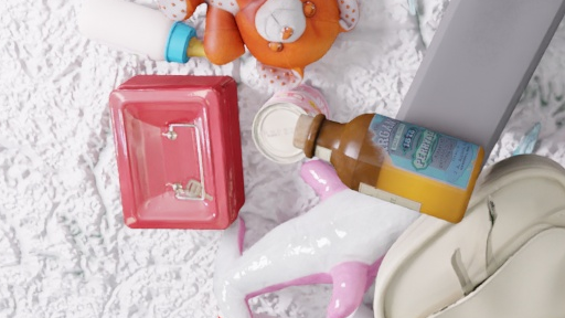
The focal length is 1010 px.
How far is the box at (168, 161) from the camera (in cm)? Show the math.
Edge pixels: (176, 75), (176, 229)
True span ≈ 16.3 cm
Apparent span = 229 − 75 = 154 px
Distance from the camera = focal length × true span / apparent span = 1010 × 16.3 / 154 = 106.9 cm
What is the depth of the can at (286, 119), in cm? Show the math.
Edge pixels: (307, 84), (268, 159)
True span ≈ 8.7 cm
Apparent span = √((307 − 268)² + (159 − 84)²) = 85 px
Distance from the camera = focal length × true span / apparent span = 1010 × 8.7 / 85 = 103.4 cm
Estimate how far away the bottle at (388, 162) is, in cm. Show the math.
Edge pixels: (295, 127), (474, 187)
True span ≈ 15.8 cm
Apparent span = √((474 − 295)² + (187 − 127)²) = 189 px
Distance from the camera = focal length × true span / apparent span = 1010 × 15.8 / 189 = 84.4 cm
